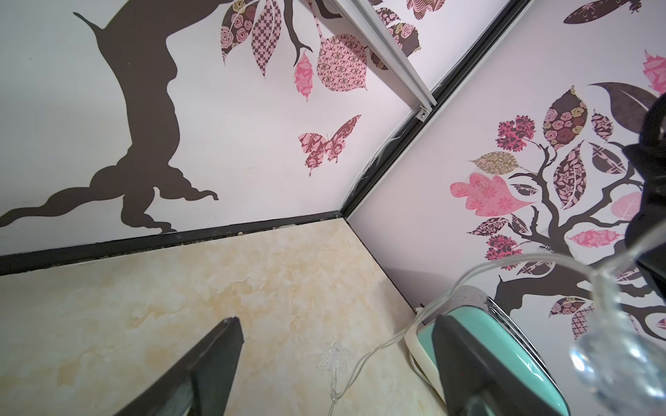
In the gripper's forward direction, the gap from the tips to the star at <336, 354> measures 19.8cm.
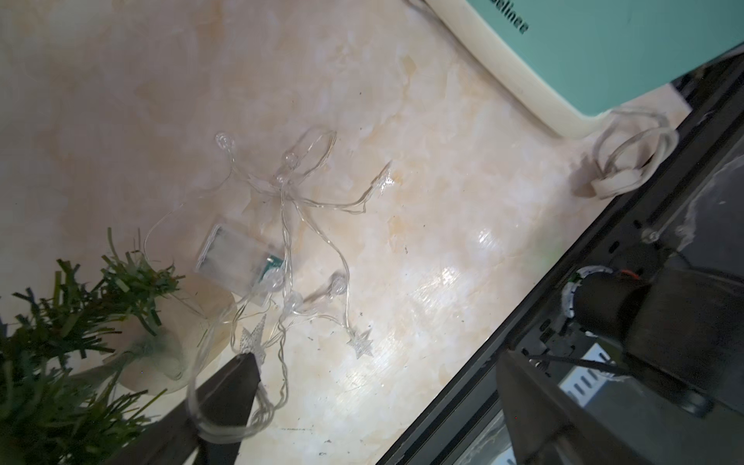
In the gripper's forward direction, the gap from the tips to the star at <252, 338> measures 13.3cm.
